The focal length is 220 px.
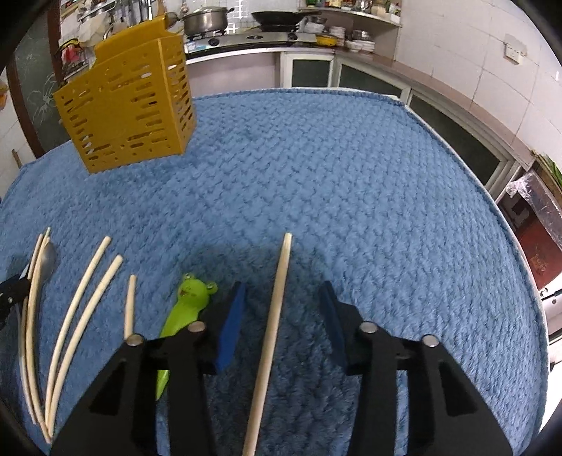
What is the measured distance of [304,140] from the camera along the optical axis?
0.724 ft

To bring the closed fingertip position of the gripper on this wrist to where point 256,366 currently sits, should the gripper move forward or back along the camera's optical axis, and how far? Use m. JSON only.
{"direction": "back", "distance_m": 0.031}

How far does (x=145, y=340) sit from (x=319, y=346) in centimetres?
8.7

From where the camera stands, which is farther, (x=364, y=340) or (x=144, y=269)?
(x=144, y=269)

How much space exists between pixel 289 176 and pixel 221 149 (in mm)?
82

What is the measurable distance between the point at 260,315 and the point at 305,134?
198mm

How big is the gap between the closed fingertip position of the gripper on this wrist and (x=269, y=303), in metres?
0.01

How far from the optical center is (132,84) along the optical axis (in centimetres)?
13.1

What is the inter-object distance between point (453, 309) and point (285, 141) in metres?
0.22

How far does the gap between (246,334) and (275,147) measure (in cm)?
17.7

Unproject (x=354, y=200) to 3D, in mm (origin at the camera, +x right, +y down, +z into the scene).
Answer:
(60, -25, 170)

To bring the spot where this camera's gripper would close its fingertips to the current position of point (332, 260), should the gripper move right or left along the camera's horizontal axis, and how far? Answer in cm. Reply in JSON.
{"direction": "right", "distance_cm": 3.2}

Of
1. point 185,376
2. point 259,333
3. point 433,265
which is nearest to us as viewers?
point 185,376

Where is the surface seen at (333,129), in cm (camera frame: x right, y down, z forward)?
(6.5, -12.4, 24.1)

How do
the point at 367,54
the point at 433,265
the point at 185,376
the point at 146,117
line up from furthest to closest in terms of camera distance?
the point at 367,54 → the point at 146,117 → the point at 433,265 → the point at 185,376

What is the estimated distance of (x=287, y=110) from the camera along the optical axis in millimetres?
270

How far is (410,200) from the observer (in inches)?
6.87

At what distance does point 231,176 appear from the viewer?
0.18m

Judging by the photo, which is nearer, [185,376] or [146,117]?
[185,376]

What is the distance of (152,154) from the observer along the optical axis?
0.20 m

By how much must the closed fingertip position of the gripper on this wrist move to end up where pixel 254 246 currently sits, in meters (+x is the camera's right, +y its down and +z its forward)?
(-0.019, -0.026, 0.013)

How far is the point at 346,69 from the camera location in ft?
2.95

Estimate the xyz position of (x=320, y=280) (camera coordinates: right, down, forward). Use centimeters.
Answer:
(2.4, 3.1, 12.9)

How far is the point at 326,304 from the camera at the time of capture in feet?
0.32

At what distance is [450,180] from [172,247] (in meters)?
0.30

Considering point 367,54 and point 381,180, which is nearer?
point 381,180

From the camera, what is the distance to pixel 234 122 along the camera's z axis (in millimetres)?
246
